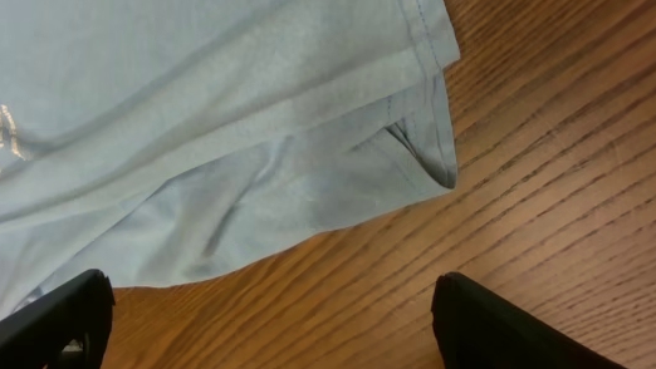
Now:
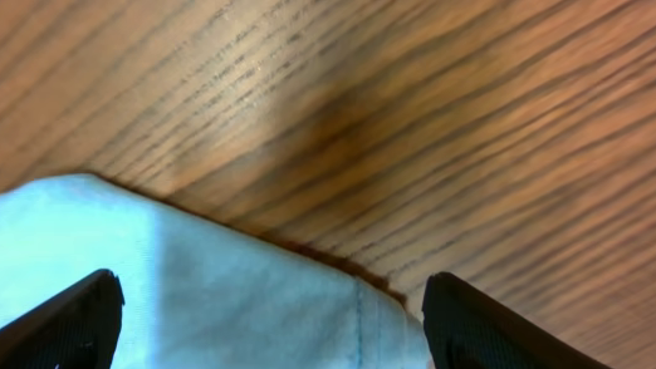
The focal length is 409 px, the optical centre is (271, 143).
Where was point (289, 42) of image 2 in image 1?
out of view
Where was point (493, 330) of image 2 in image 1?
on the gripper
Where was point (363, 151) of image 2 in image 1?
out of view
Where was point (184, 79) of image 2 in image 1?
out of view
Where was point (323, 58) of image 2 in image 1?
out of view
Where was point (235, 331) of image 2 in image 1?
[219, 42]
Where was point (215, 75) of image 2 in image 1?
out of view
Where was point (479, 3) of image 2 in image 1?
out of view
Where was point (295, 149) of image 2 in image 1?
out of view
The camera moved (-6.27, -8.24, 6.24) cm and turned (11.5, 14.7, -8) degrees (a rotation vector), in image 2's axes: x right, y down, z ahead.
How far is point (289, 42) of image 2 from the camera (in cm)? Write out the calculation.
Same point in image 1: out of view, so can't triangulate
Depth by eye ≈ 12.6 cm
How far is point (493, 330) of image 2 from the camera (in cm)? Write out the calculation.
Same point in image 1: it moves with the camera, so can't triangulate
Depth by eye ≈ 6.7 cm
